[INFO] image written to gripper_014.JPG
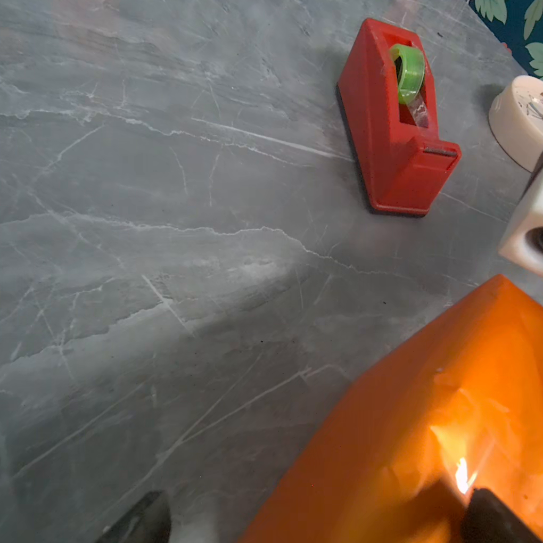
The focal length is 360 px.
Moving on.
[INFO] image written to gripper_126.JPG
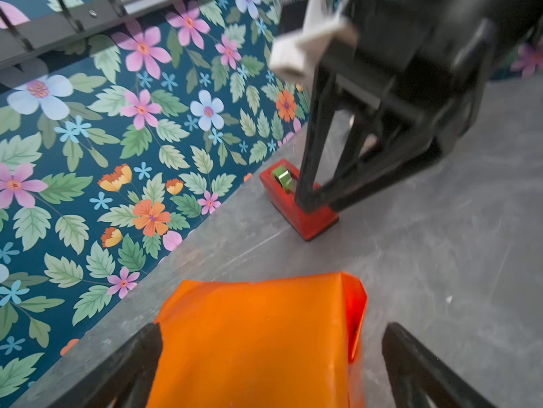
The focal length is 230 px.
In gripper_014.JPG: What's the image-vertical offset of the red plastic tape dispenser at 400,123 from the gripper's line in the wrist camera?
Nudge it 8.3 cm up.

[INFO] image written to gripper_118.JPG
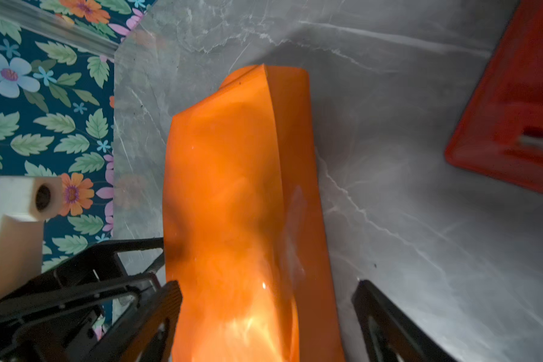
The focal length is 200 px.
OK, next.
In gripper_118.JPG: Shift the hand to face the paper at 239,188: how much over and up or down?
Move 1.6 cm left and 2.2 cm up.

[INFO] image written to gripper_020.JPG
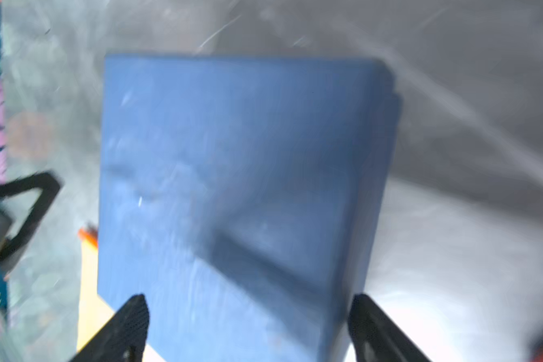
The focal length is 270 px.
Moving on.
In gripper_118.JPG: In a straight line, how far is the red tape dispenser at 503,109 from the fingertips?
14.5 cm in a straight line.

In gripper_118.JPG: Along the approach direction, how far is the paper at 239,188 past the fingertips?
Estimated 5.1 cm.

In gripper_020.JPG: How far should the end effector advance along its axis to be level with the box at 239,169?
2.3 cm more.

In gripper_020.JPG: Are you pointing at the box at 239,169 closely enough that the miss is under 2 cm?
no

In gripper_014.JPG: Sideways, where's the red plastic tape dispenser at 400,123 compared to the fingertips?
Just about 6.9 cm right.

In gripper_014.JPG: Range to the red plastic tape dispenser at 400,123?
Estimated at 29.1 cm.

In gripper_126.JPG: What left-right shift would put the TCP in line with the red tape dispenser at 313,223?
Approximately 6.0 cm right.

